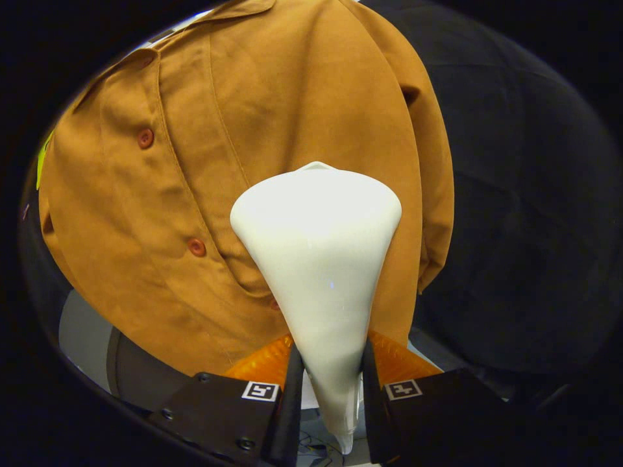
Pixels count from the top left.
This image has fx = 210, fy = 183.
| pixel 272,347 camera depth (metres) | 0.114 |
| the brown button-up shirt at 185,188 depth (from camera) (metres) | 0.134 |
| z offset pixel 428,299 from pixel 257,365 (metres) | 0.585 |
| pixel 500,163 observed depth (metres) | 0.324 |
